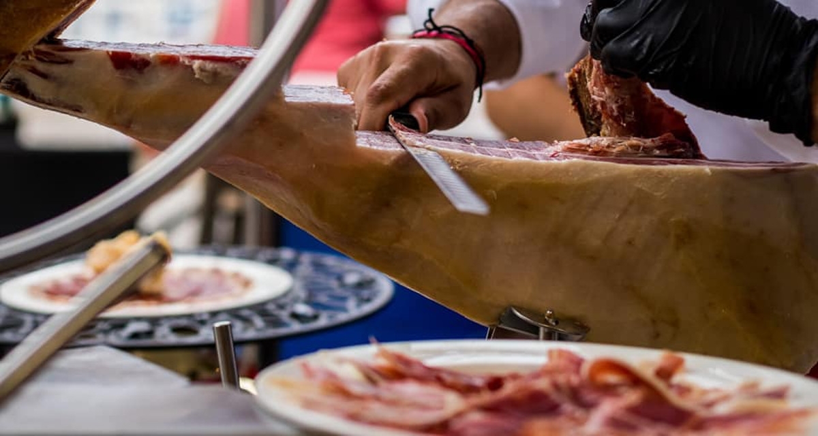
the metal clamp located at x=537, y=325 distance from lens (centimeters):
111
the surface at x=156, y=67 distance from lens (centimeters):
110
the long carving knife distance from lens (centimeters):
105
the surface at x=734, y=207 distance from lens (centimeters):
110
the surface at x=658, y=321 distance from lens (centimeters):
112
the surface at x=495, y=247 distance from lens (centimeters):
111
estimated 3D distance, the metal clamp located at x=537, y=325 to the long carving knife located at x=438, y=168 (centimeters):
15
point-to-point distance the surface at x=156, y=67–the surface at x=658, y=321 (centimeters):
41
